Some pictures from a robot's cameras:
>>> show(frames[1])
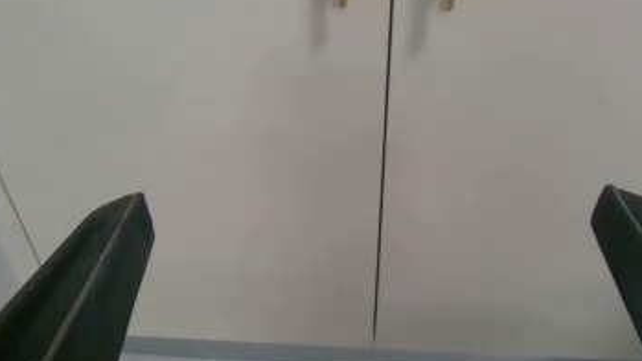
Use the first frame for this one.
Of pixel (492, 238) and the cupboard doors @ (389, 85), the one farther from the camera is pixel (492, 238).
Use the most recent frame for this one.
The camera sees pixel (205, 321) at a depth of 74.8 cm.
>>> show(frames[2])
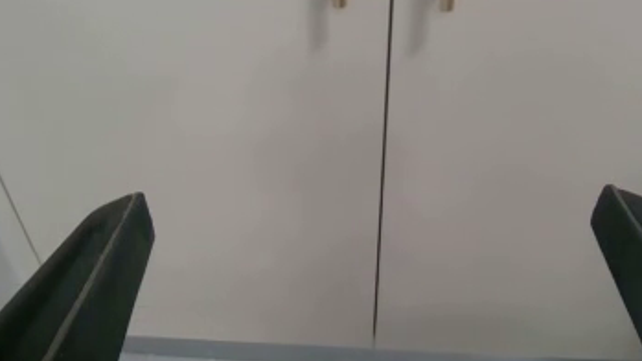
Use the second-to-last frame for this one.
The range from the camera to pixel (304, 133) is 57.2 cm.
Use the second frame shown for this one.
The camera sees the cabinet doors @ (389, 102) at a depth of 54.4 cm.
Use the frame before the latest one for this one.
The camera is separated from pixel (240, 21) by 51.2 cm.
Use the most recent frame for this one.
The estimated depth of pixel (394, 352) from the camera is 75.6 cm.
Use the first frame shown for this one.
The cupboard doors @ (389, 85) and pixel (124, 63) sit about 23.8 cm from each other.
